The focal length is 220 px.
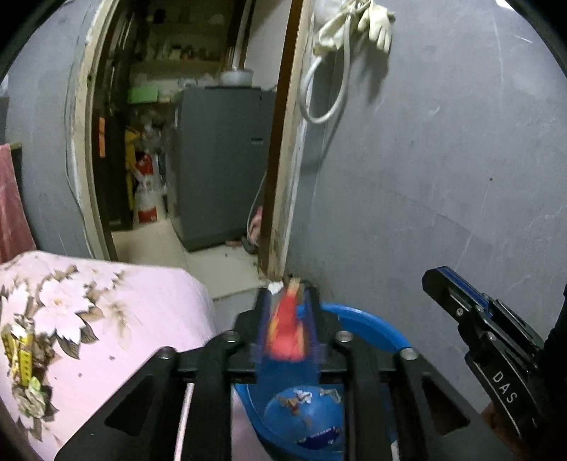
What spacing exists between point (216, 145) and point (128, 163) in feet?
2.435

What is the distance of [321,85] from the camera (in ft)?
2.080

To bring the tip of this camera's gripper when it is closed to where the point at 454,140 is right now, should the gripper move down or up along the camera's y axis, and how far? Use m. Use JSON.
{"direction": "up", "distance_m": 0.277}

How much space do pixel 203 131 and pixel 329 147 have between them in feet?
1.840

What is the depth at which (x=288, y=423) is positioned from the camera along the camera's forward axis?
35.6 cm

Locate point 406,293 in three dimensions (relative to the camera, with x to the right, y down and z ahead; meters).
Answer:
(0.371, 0.166, 0.576)

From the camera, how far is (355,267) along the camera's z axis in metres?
0.744

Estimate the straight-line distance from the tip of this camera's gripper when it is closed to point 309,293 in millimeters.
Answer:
25

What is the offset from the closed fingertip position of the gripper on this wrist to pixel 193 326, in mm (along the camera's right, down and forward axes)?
(-105, 65, 90)

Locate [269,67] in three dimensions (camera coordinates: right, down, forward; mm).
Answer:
(-89, -1025, 1006)

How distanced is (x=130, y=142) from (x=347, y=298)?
154.2 cm

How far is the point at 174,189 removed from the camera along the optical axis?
1.043 metres

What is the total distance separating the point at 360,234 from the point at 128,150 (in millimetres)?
1442

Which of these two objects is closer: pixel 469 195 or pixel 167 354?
pixel 167 354

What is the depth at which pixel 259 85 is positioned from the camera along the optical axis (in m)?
1.140

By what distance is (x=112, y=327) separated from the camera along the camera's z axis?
6.51 inches

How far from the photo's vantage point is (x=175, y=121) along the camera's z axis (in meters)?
0.831

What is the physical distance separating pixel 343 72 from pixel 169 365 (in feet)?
2.572

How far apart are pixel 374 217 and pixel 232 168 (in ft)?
2.370

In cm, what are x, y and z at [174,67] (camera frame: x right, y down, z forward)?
(-90.9, -140.6, 119.9)

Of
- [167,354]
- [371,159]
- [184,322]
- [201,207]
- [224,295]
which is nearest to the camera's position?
[167,354]

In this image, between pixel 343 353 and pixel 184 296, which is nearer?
pixel 343 353

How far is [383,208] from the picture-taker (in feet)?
1.995

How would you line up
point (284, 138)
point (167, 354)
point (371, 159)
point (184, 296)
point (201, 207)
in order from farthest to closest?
1. point (201, 207)
2. point (284, 138)
3. point (371, 159)
4. point (184, 296)
5. point (167, 354)

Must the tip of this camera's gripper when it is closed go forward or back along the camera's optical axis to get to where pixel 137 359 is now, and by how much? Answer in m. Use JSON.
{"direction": "forward", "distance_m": 0.021}

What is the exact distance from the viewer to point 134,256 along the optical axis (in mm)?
1018

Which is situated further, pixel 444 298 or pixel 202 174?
pixel 202 174
